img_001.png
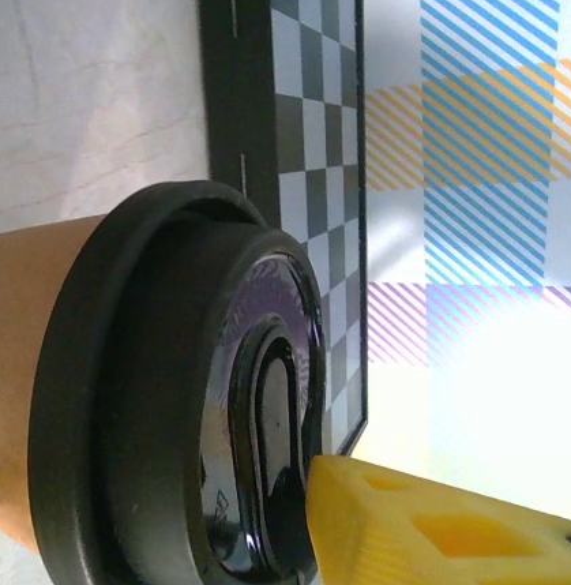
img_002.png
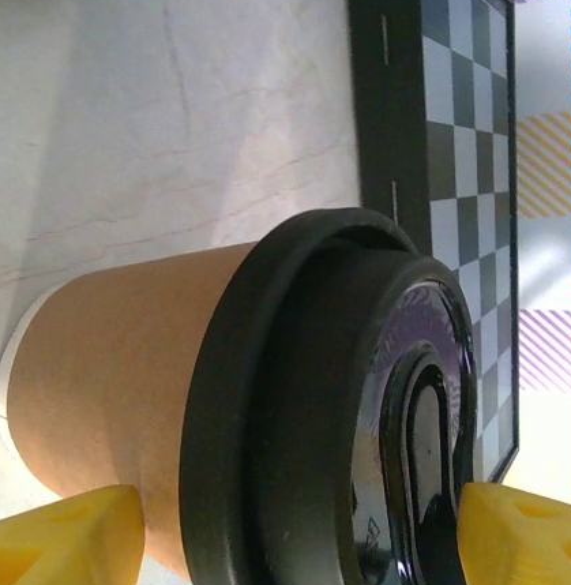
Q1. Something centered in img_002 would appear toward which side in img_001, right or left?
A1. Left

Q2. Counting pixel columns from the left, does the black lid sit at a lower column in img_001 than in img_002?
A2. Yes

